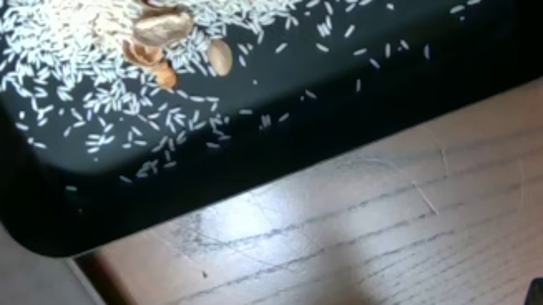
Where along the depth axis is the point at (434, 193), counting from the camera, in cm?
=> 29.6
how far is it the point at (35, 161) to the point at (67, 88)
(in cm)
=> 4.5
Using depth, how far is the point at (437, 110) from the point at (108, 4), in cm?
=> 15.8
how far away is the point at (357, 246) from the camera in this shot
(in cm)
=> 31.0
Determine whether the point at (437, 110) is located at a distance greater than 20 centimetres from the camera. Write 1 for yes and 0 for no.
=> 1
How far is the point at (108, 4) from where the picture was taken, in cm?
=> 24.5
Find the depth of the point at (67, 88). (in cm)
=> 26.3
